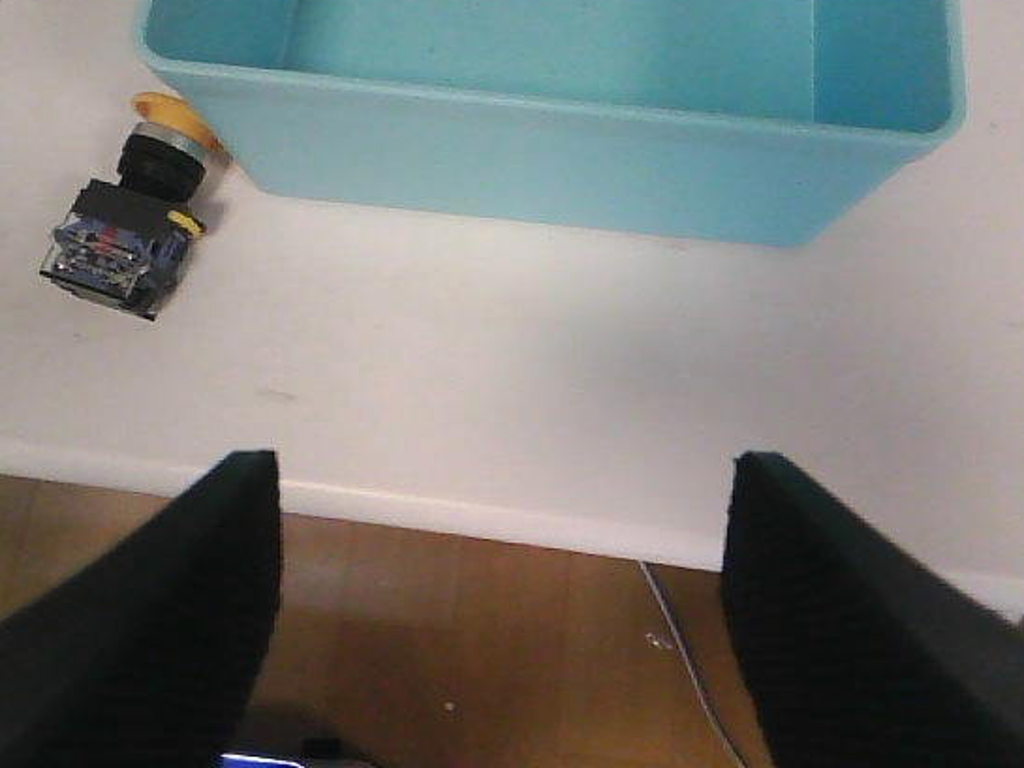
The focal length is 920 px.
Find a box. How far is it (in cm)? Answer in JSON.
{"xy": [707, 53], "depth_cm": 38.5}
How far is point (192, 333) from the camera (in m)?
0.351
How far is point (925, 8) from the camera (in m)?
0.287
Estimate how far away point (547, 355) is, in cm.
35.1
